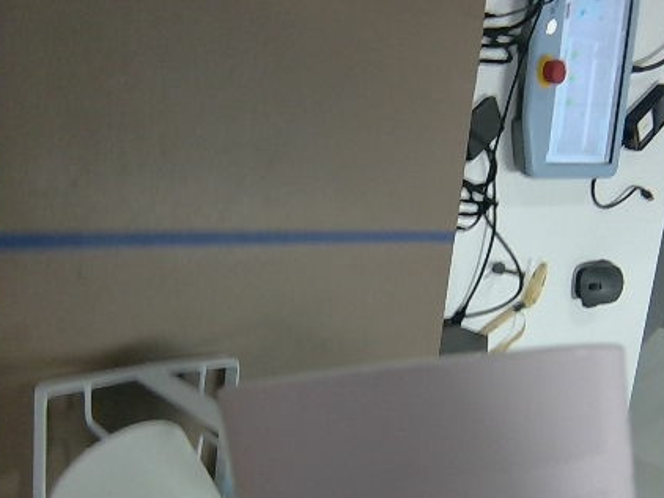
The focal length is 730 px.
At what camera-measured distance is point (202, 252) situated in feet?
1.597

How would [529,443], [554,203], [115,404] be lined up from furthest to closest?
[554,203]
[115,404]
[529,443]

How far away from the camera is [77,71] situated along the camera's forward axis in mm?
412

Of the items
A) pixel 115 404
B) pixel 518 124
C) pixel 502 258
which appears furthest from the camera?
pixel 502 258

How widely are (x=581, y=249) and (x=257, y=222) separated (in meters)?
0.656

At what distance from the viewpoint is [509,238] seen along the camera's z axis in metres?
0.895

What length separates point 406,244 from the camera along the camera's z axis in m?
0.618

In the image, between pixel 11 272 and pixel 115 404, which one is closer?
pixel 11 272

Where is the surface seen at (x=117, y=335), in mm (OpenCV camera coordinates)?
(-132, 54, 459)

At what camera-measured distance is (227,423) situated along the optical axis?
0.105 meters

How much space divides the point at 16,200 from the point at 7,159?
0.022 m

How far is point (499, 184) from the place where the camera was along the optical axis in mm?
860

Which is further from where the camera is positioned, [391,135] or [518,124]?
[518,124]

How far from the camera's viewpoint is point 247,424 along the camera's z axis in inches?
4.05

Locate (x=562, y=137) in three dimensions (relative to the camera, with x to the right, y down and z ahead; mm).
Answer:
(282, -137, 877)

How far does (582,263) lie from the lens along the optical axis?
40.69 inches

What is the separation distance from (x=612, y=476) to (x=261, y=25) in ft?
1.412

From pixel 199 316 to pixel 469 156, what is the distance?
1.335 ft

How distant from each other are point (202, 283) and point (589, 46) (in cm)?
62.3

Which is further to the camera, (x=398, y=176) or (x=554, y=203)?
(x=554, y=203)

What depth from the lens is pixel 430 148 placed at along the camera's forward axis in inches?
24.15

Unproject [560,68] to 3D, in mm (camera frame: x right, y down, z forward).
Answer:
(258, -204, 811)
